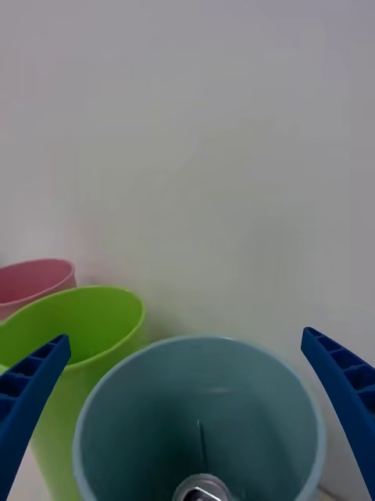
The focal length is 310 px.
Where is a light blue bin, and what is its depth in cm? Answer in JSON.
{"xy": [199, 416], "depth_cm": 29.8}
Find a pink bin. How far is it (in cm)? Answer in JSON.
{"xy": [32, 282], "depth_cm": 53.8}
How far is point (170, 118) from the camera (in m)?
0.323
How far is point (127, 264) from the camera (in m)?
0.453
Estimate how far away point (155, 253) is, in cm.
40.6
